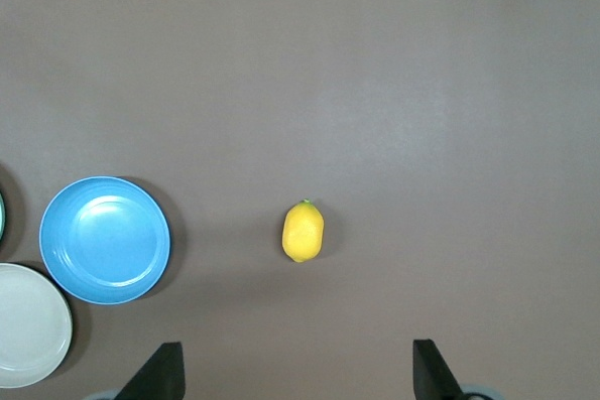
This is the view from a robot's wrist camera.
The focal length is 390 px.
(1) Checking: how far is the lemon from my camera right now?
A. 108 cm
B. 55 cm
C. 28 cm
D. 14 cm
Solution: B.
